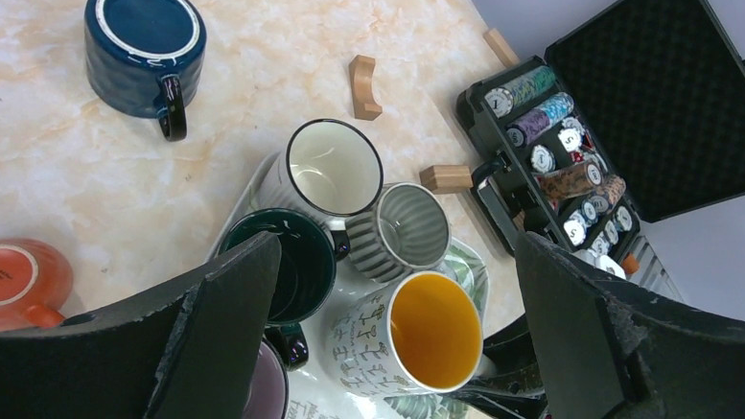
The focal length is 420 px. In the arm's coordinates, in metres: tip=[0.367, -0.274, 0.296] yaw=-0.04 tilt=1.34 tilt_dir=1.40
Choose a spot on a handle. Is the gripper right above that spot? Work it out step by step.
Handle: pixel (173, 121)
Where the gripper would land: (239, 322)
Offset right in the picture ≈ -0.089 m
Offset up in the picture ≈ 0.149 m
Picture right, in the arm's axes = (cos(yaw), sin(yaw)) = (cos(-0.04), sin(-0.04)) = (0.999, -0.040)
Picture up, in the arm's axes = (-sin(yaw), cos(yaw)) = (0.040, 0.999)
Move = offset right × picture right + offset up × picture up = -0.089 × (0.999, -0.040) + 0.149 × (0.040, 0.999) = (-0.083, 0.152) m
New position = tip + move = (0.367, -0.274) + (-0.083, 0.152) = (0.284, -0.122) m
Length of the move = √((-0.083)² + 0.152²) = 0.173 m
Lined up (within 0.02 m)? 0.173 ≥ 0.02, so no
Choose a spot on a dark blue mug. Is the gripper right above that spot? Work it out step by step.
Dark blue mug: pixel (145, 30)
Where the gripper would land: (239, 322)
Offset right in the picture ≈ -0.122 m
Offset up in the picture ≈ 0.198 m
Picture right, in the arm's axes = (cos(yaw), sin(yaw)) = (cos(-0.04), sin(-0.04)) = (0.999, -0.040)
Picture up, in the arm's axes = (-sin(yaw), cos(yaw)) = (0.040, 0.999)
Move = offset right × picture right + offset up × picture up = -0.122 × (0.999, -0.040) + 0.198 × (0.040, 0.999) = (-0.114, 0.203) m
New position = tip + move = (0.367, -0.274) + (-0.114, 0.203) = (0.253, -0.071) m
Length of the move = √((-0.114)² + 0.203²) = 0.233 m
Lined up (within 0.02 m)? 0.233 ≥ 0.02, so no
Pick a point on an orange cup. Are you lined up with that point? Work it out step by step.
Orange cup: pixel (26, 269)
Where the gripper would land: (239, 322)
Offset right in the picture ≈ -0.146 m
Offset up in the picture ≈ 0.015 m
Picture right, in the arm's axes = (cos(yaw), sin(yaw)) = (cos(-0.04), sin(-0.04)) = (0.999, -0.040)
Picture up, in the arm's axes = (-sin(yaw), cos(yaw)) = (0.040, 0.999)
Move = offset right × picture right + offset up × picture up = -0.146 × (0.999, -0.040) + 0.015 × (0.040, 0.999) = (-0.145, 0.021) m
New position = tip + move = (0.367, -0.274) + (-0.145, 0.021) = (0.222, -0.253) m
Length of the move = √((-0.145)² + 0.021²) = 0.147 m
Lined up (within 0.02 m)? 0.147 ≥ 0.02, so no
